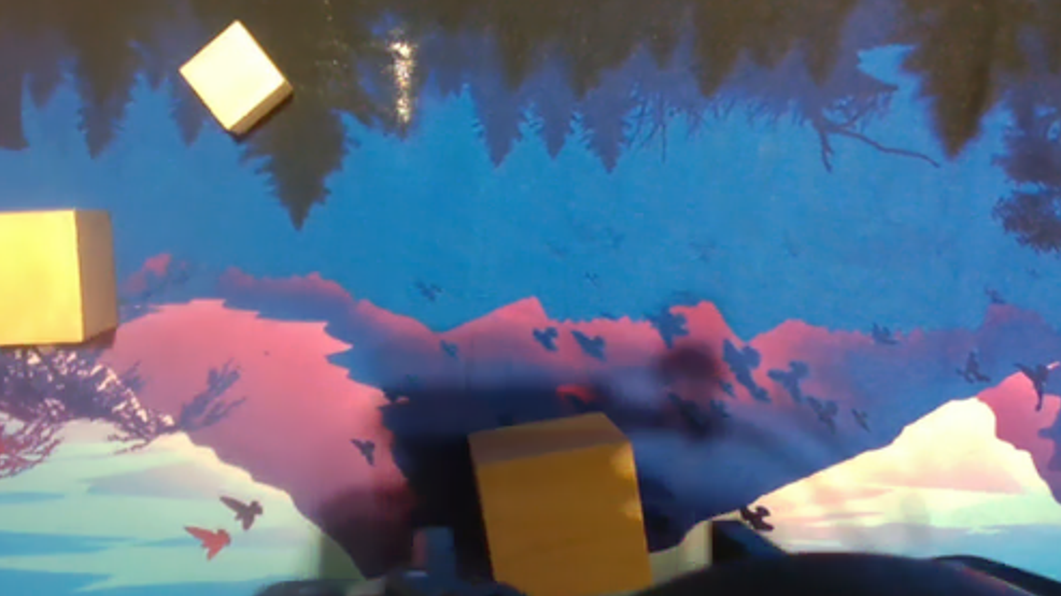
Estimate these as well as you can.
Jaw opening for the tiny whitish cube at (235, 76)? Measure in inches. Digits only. 1.3
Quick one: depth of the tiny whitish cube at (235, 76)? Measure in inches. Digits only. 15.0
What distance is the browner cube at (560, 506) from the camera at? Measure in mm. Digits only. 372
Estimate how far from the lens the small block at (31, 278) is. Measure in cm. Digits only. 36.9
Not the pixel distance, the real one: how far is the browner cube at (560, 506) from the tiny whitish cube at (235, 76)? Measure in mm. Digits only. 210
